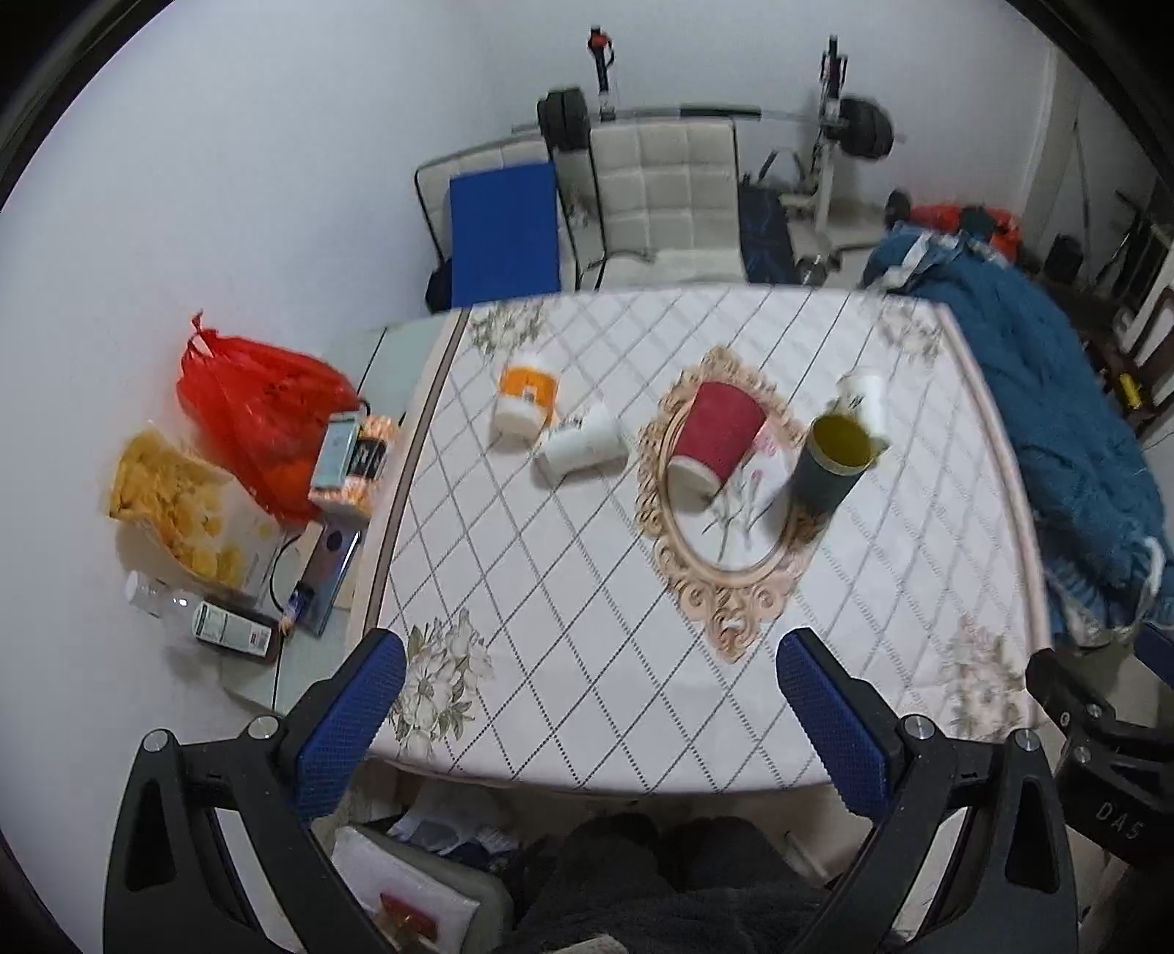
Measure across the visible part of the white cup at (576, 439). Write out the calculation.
Actual size ≈ 6.0 cm
Edge pixels: (569, 417), (586, 467)
Size in pixels = √((586 - 569)² + (467 - 417)²) = 53 px
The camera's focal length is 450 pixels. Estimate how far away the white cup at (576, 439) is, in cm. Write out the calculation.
Distance = focal length · actual size / size in pixels = 450 · 6.0 / 53 = 50.9 cm
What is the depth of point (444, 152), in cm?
112.1
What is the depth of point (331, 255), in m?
0.76
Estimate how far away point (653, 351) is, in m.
0.62
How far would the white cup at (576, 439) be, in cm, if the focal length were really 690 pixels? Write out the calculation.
Distance = focal length · actual size / size in pixels = 690 · 6.0 / 53 = 78.1 cm
